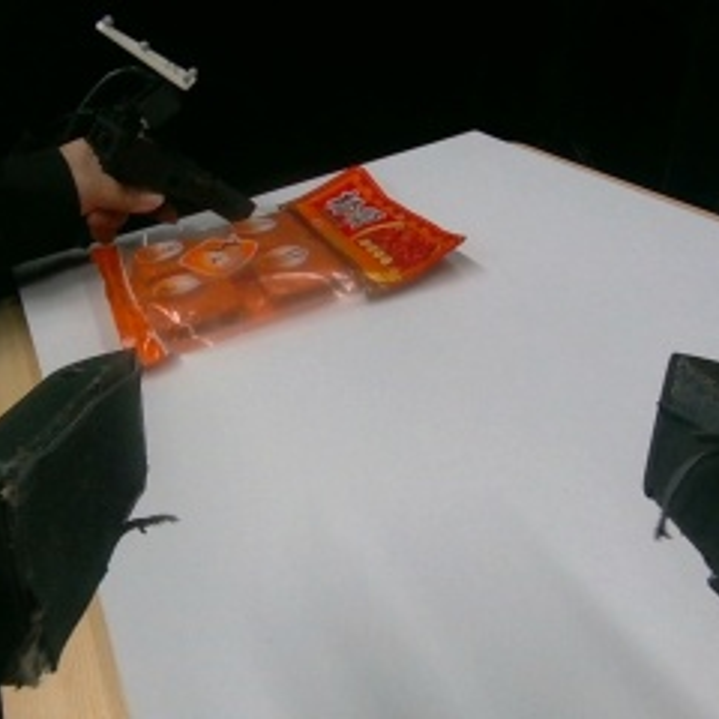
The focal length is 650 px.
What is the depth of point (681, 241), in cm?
48.4
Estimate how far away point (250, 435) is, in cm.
36.5
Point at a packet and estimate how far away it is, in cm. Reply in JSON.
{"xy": [202, 283], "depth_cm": 46.7}
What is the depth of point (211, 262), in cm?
49.1
